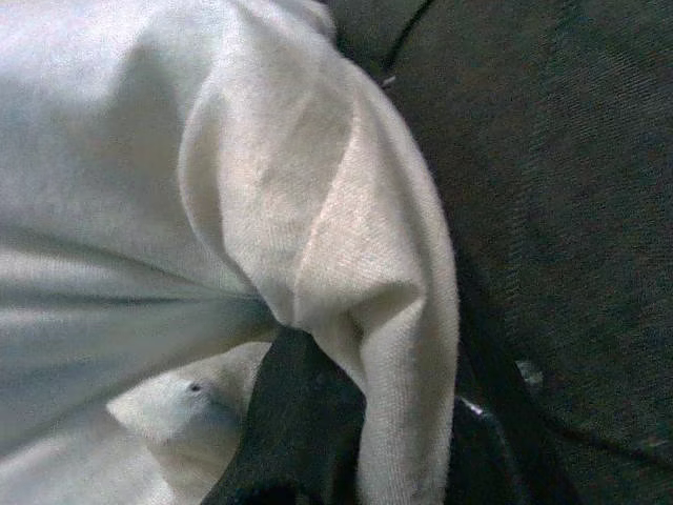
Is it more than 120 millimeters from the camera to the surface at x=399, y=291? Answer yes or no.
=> No.
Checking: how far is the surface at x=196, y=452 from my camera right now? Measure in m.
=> 0.074 meters.
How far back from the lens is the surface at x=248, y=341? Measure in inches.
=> 3.5 inches.
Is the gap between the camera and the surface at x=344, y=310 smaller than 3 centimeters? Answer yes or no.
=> No.
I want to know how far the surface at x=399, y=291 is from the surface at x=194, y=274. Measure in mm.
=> 36 millimeters.
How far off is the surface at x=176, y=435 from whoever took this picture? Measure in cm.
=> 7.3 centimeters.
